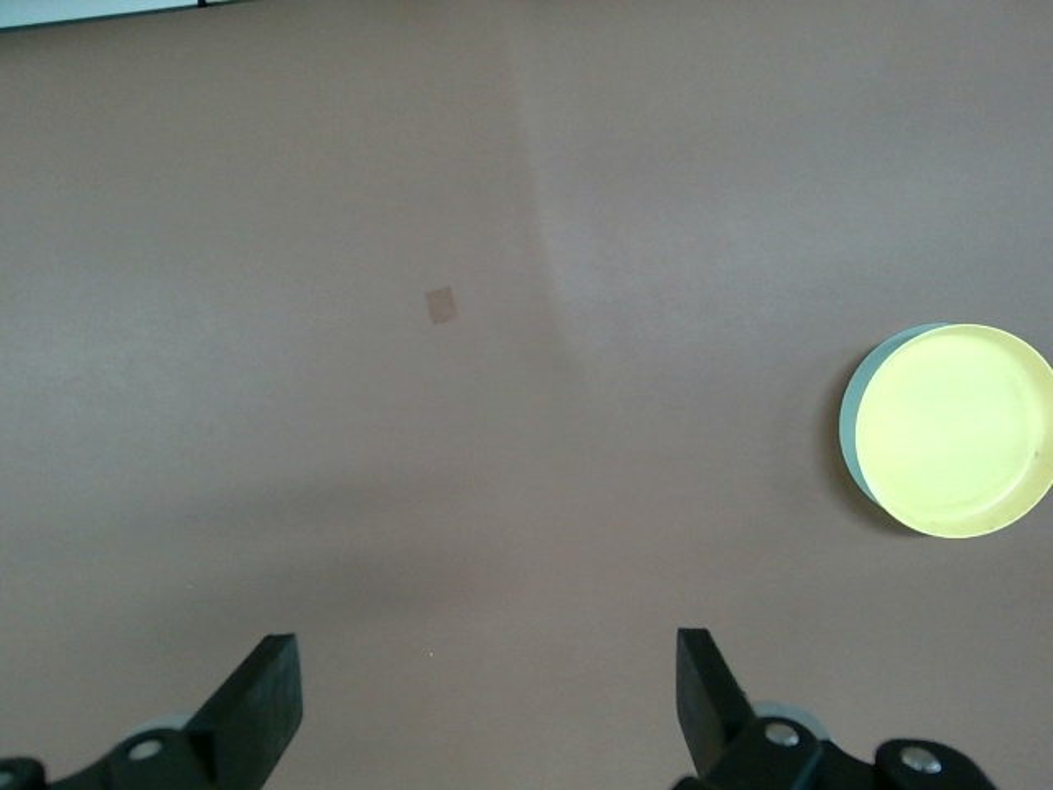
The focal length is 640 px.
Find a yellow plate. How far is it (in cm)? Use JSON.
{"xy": [956, 410], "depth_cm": 56.8}
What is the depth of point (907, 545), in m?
0.583
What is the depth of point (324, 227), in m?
0.556
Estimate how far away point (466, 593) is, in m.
0.579
